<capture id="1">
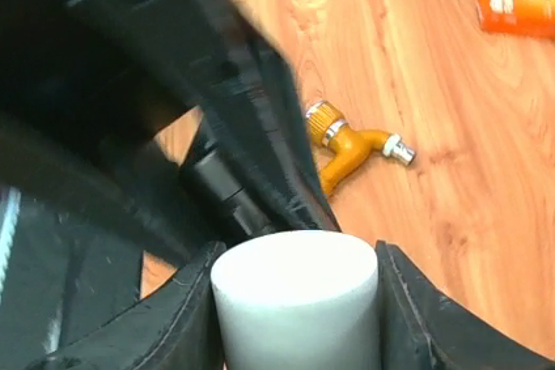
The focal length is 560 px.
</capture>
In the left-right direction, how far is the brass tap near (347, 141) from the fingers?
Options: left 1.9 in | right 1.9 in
right 1.9 in
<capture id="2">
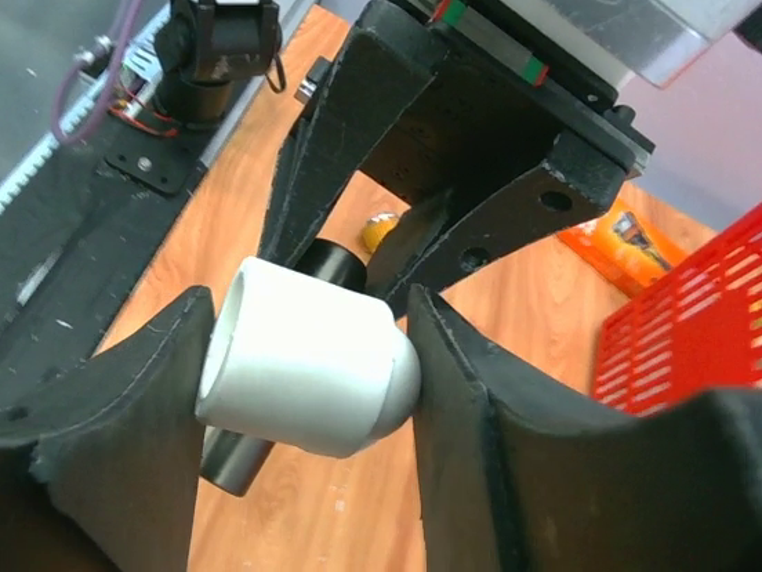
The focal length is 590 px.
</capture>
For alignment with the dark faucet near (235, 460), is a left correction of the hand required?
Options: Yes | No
Yes
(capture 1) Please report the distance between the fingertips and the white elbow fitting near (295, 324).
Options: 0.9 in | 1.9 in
1.9 in
